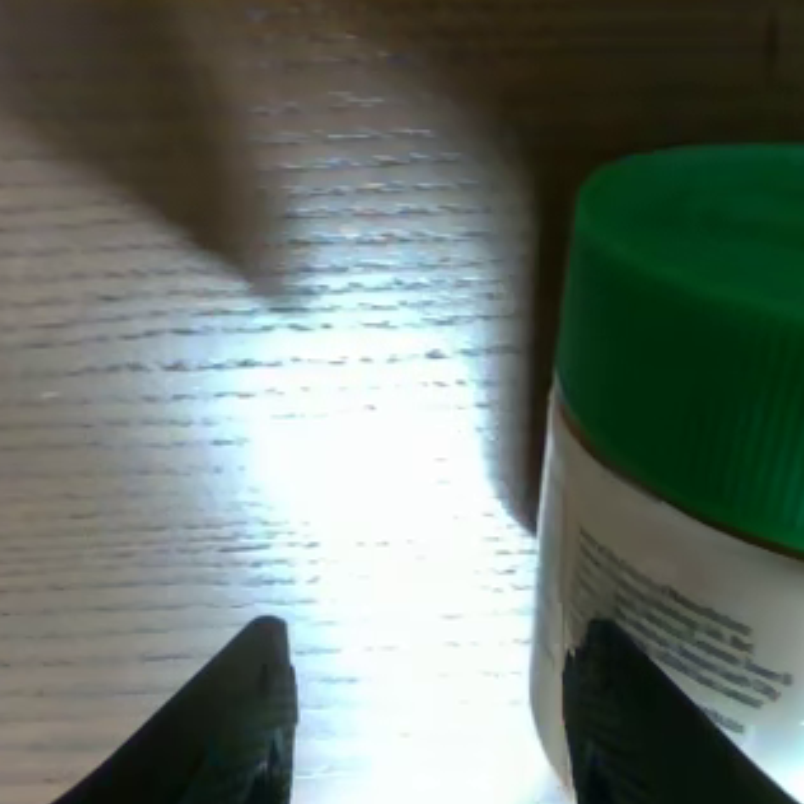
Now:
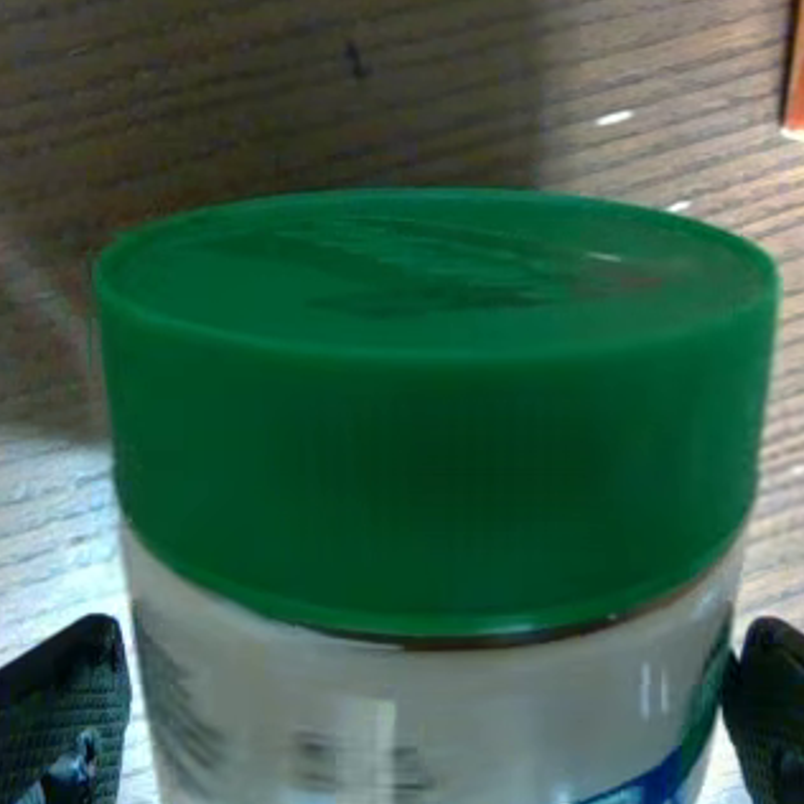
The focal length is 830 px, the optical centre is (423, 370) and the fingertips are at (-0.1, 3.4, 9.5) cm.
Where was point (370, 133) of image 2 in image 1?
[760, 108]
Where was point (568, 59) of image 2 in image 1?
out of view
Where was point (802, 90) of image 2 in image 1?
out of view
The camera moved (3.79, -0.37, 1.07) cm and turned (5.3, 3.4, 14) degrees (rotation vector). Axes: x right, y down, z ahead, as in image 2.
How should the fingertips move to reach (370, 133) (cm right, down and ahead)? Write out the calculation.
Same point in image 1: (760, 108)
Lens distortion: small
Without the rotation = (760, 108) rotated by (-5.3, -3.4, -14) degrees = (636, 130)
Parallax in x = 636 - 370 = 266 px
Pixels from centre = 636 - 423 = 213 px
Depth = (focal length * move right - pixels from centre * move ahead) / parallax = (830 * 3.79 - 213 * 1.07) / 266 = (3145.7 - 227.91) / 266 = 2917.79 / 266 = 11.0 cm
Right of the camera = (x - centre x) * depth / focal length = (370 - 423) * 11.0 / 830 = -0.7 cm
Down from the camera = (y - centre y) * depth / focal length = (133 - 370) * 11.0 / 830 = -3.1 cm
From the fingertips = (right, down, depth) - fingertips = (-0.7, -3.1, 11.0) - (-0.1, 3.4, 9.5) = (-0.6, -6.5, 1.5) cm
Between the fingers? no
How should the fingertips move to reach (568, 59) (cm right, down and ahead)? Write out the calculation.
Same point in image 1: out of view, so can't triangulate
Estimated depth: about 11.3 cm
Right of the camera = (x - centre x) * depth / focal length = (568 - 423) * 11.3 / 830 = 2.0 cm
Down from the camera = (y - centre y) * depth / focal length = (59 - 370) * 11.3 / 830 = -4.2 cm
From the fingertips = (right, down, depth) - fingertips = (2.0, -4.2, 11.3) - (-0.1, 3.4, 9.5) = (2.1, -7.6, 1.8) cm
Between the fingers? no
